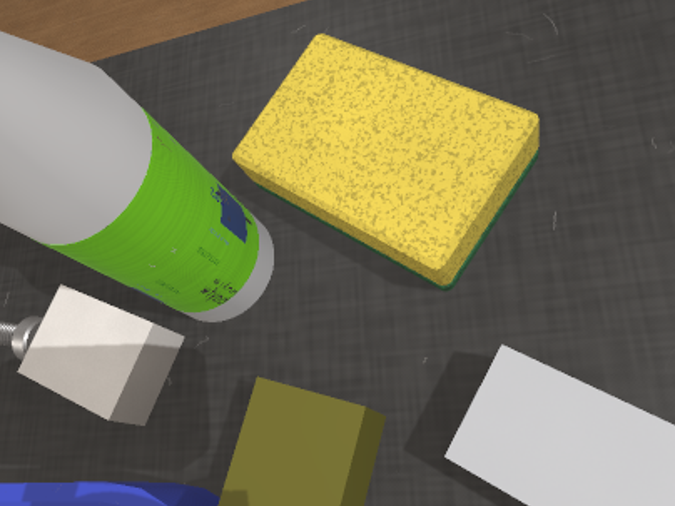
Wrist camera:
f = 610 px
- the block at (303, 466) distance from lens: 18 cm.
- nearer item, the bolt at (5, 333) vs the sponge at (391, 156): The sponge.
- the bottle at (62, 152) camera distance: 14 cm.
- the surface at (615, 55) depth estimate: 22 cm.
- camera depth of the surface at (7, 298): 27 cm.
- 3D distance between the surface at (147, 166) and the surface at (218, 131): 11 cm.
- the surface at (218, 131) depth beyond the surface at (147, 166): 11 cm.
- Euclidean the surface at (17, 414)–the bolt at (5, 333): 4 cm.
